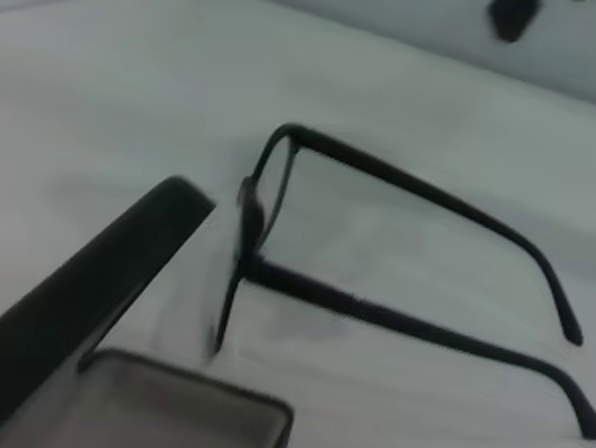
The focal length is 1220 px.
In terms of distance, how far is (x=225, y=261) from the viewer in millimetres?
499

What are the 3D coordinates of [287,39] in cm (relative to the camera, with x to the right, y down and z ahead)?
(-0.8, -13.0, 84.5)

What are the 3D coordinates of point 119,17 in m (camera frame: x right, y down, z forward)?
(-0.117, -0.136, 0.792)

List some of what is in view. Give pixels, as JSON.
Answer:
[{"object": "glasses", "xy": [387, 319]}]

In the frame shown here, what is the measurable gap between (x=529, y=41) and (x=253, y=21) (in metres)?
0.202

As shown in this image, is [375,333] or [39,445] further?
[375,333]

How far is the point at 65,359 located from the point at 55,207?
0.238 m

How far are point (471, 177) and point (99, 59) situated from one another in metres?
0.224

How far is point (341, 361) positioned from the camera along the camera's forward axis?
0.446m

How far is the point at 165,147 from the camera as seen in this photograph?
0.602 m

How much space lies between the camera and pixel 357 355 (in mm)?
453

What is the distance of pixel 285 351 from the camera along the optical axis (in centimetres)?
44.3

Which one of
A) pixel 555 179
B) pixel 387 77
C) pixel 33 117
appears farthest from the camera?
pixel 387 77

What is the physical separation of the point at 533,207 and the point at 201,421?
321 millimetres

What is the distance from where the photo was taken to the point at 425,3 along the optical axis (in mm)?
897

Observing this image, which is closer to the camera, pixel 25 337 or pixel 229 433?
pixel 25 337

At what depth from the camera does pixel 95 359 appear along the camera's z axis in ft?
1.318

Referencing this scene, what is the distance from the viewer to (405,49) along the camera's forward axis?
899 mm
